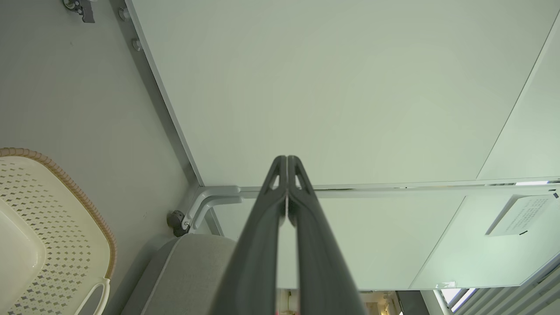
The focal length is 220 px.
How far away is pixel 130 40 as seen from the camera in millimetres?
638

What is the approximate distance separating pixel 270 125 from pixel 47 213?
1.895 ft

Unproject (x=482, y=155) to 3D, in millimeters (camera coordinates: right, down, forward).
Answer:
(736, 21, 750)

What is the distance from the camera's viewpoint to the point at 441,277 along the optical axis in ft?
4.099

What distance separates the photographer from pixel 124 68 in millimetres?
615

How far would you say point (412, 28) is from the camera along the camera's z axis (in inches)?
21.45

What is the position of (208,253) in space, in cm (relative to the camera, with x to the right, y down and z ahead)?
(-22.1, 31.5, 64.7)

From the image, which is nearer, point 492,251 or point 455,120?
point 455,120

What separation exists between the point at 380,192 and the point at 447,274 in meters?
0.897

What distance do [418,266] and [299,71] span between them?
128.4cm

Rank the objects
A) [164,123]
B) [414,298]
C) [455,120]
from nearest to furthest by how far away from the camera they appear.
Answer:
[455,120]
[164,123]
[414,298]

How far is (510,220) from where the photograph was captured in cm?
92.3

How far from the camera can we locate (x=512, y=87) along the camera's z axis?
0.604 meters

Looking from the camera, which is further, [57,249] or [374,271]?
[374,271]

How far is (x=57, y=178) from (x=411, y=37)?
0.809 m

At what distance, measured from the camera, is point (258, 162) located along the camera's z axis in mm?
840

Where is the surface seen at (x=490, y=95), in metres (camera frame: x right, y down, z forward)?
(0.642, -0.169, 0.623)

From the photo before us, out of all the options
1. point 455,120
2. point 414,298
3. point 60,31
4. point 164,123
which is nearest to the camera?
point 60,31

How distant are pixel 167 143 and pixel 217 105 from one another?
0.895 feet

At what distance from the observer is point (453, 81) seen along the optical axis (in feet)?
2.003

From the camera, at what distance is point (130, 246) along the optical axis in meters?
0.610

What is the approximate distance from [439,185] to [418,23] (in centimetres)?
62.6

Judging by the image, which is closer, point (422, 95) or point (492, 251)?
point (422, 95)
